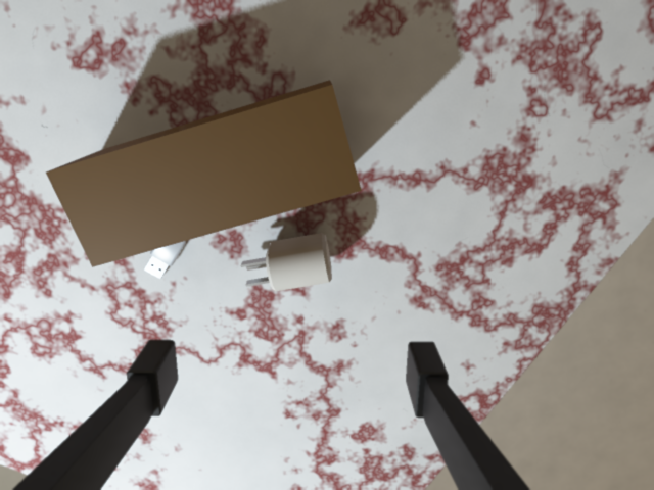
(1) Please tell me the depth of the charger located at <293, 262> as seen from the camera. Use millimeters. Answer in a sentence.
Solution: Looking through the camera, the charger located at <293, 262> is about 285 mm away.
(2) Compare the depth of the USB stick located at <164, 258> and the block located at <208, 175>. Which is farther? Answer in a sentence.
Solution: Between the USB stick located at <164, 258> and the block located at <208, 175>, the one lying at greater depth is the USB stick.
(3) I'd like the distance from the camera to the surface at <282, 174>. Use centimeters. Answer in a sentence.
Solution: The z-distance from the camera to the surface at <282, 174> is 23.8 cm.
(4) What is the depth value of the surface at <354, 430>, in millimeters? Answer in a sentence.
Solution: The distance between the lens and the surface at <354, 430> is 371 mm.
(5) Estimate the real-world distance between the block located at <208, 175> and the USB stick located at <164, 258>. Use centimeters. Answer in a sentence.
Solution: The distance of the block located at <208, 175> from the USB stick located at <164, 258> is about 9.8 cm.
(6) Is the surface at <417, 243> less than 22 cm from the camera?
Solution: nope
